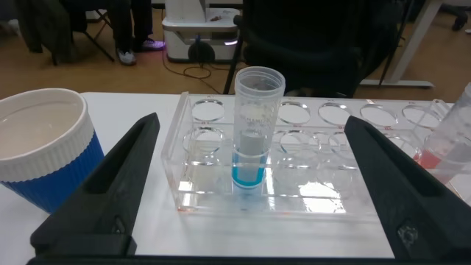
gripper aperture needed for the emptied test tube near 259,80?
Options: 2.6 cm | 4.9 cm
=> 2.6 cm
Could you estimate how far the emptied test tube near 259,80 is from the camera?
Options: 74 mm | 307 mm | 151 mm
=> 151 mm
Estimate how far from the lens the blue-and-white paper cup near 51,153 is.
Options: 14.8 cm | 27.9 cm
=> 14.8 cm
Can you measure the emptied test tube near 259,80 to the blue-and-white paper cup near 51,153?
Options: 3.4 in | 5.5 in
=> 5.5 in
